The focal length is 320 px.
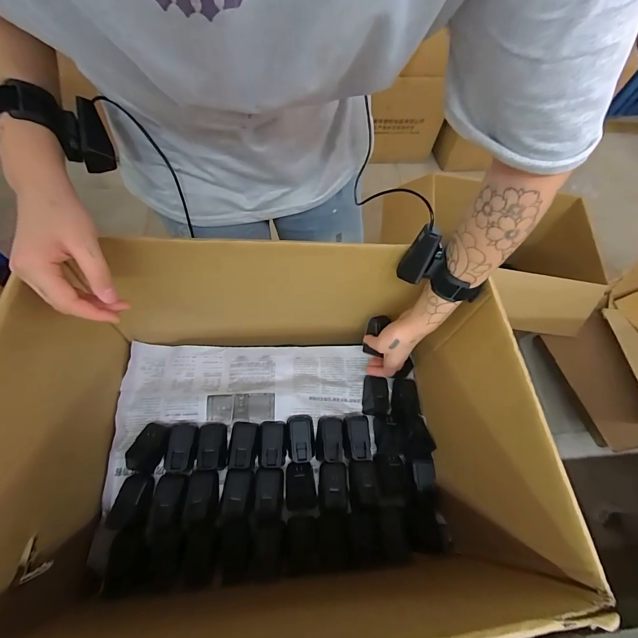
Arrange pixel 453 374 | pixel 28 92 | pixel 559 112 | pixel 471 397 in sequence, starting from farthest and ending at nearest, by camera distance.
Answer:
pixel 453 374 > pixel 471 397 > pixel 28 92 > pixel 559 112

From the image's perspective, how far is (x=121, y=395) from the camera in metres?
0.52

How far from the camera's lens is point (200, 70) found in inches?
8.52

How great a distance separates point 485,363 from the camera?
0.39 m

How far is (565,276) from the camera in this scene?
1021mm

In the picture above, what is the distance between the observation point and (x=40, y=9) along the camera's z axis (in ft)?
0.61

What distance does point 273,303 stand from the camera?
609mm

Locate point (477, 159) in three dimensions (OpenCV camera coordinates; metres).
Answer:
(0.681, -0.686, 1.386)

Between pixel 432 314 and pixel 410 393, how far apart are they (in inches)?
8.16

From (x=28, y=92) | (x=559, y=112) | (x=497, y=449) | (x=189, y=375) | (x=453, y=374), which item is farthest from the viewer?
(x=189, y=375)

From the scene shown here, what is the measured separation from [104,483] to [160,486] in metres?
0.09

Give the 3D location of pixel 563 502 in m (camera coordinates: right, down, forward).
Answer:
(0.213, 0.160, 0.281)

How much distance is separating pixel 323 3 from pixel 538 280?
3.790ft

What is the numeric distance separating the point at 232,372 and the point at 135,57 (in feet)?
1.48

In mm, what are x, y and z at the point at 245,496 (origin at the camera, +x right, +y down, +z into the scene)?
(-104, 253, 459)

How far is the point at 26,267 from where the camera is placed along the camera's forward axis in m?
0.27

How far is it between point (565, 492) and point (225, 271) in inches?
21.38

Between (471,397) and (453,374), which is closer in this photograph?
(471,397)

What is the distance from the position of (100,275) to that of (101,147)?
5.32 inches

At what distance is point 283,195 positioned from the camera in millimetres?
485

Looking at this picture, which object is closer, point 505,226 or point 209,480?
point 505,226

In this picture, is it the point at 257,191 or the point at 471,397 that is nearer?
the point at 471,397

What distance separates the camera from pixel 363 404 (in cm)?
56.4
